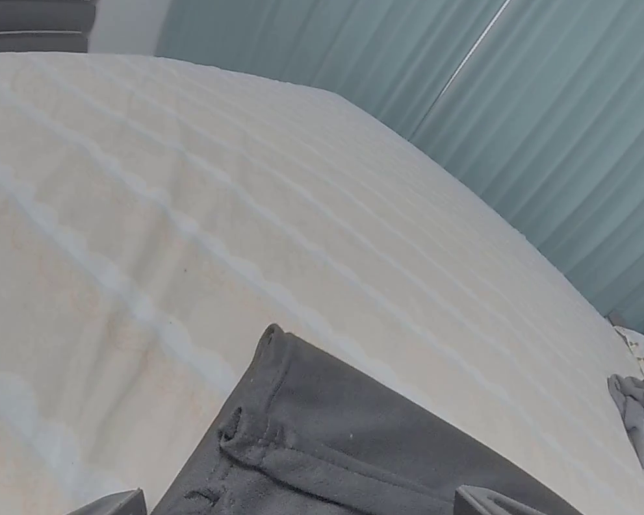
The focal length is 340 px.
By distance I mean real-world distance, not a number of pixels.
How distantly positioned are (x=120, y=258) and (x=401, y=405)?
18.9cm

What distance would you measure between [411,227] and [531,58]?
1.391 meters

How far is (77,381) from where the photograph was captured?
0.369 ft

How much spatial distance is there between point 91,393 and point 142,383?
0.023m

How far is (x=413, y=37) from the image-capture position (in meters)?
1.423

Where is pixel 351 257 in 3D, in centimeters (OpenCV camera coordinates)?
(2.7, 0.0, 31.2)

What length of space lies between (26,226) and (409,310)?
0.953 ft

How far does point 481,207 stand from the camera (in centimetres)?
102.6

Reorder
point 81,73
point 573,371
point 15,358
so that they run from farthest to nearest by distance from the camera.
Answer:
1. point 573,371
2. point 81,73
3. point 15,358

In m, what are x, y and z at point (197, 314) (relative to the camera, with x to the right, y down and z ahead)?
(-0.068, 0.029, 0.175)

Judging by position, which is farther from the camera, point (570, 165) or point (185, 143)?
point (570, 165)

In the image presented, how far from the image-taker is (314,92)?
1.086 m

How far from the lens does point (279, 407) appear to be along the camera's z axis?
0.148 m

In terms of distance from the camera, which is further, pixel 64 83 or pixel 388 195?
pixel 388 195

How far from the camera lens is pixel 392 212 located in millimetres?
464

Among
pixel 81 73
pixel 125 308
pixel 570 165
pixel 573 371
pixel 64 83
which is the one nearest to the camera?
pixel 125 308

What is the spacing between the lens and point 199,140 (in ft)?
1.139

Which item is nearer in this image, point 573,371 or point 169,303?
point 169,303

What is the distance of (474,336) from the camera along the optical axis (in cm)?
32.3

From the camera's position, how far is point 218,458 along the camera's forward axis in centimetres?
11.7

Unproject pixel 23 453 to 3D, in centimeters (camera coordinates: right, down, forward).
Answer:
(-10.9, 6.5, 8.0)

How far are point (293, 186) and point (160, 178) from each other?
0.146 m

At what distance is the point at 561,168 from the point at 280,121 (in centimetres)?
138.8
